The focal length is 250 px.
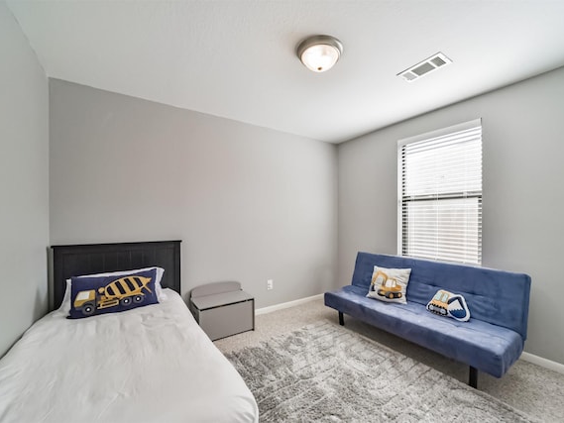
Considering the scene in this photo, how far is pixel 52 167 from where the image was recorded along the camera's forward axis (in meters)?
2.34

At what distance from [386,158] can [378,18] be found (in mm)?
2130

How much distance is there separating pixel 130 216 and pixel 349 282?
3181mm

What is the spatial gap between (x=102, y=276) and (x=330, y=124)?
10.1ft

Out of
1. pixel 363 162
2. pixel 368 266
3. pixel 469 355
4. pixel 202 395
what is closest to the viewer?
pixel 202 395

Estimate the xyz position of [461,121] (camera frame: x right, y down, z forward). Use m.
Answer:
(1.99, -1.00, 2.69)

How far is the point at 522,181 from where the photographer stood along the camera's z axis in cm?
225

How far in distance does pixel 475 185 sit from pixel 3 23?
3930 mm

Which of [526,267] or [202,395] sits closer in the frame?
[202,395]

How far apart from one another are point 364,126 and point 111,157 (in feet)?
10.0

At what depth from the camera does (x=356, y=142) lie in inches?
155

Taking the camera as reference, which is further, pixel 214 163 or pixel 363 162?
pixel 363 162

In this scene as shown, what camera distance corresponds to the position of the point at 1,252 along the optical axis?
154 centimetres

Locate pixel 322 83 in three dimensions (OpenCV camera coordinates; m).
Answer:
(0.39, -1.22, 2.37)

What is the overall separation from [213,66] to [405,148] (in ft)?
8.28

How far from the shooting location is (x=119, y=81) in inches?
94.7

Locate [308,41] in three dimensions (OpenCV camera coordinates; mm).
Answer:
(195, -1214, 1776)

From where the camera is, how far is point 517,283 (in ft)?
6.74

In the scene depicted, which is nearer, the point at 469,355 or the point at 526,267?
the point at 469,355

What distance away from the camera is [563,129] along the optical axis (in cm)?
204

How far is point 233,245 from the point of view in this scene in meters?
3.26

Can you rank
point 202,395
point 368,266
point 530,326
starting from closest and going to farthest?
point 202,395 < point 530,326 < point 368,266

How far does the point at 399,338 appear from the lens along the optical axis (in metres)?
2.66
